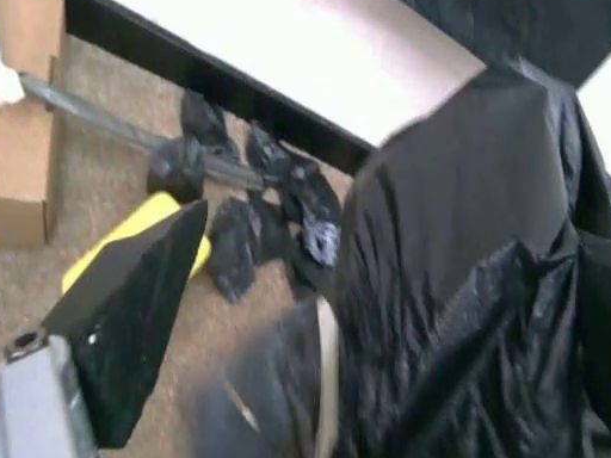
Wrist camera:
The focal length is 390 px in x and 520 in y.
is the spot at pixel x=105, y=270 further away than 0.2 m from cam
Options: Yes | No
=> No
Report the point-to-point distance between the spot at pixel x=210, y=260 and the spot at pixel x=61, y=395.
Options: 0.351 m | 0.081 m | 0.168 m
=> 0.351 m
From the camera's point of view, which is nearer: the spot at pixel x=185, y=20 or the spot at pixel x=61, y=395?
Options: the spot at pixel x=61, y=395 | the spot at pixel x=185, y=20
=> the spot at pixel x=61, y=395
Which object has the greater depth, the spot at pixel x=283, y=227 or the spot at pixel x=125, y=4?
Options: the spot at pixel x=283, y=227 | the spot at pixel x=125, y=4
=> the spot at pixel x=283, y=227
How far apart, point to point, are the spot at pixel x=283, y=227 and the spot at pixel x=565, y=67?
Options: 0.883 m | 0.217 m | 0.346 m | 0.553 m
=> 0.346 m
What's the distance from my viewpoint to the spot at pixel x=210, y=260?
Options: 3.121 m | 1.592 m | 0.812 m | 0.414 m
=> 0.414 m
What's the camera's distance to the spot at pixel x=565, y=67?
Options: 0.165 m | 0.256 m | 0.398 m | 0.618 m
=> 0.398 m
